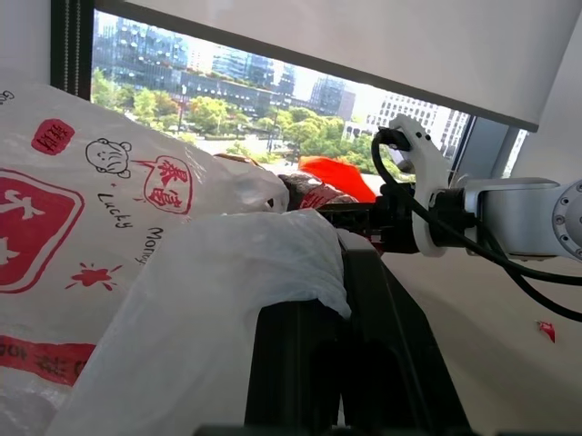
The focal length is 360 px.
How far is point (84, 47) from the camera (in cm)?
53.8
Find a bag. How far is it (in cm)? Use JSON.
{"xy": [95, 185], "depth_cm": 20.1}
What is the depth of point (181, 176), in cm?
23.4
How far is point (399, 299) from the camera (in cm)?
6.7
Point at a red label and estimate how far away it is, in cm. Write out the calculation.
Pixel: (57, 362)
Edge pixels: (43, 378), (47, 344)
Apparent span = √((47 − 43)² + (378 − 344)²) = 34 px
True span ≈ 1.2 cm
Distance from the camera = focal length × true span ÷ apparent span = 360 × 1.2 ÷ 34 = 12.7 cm
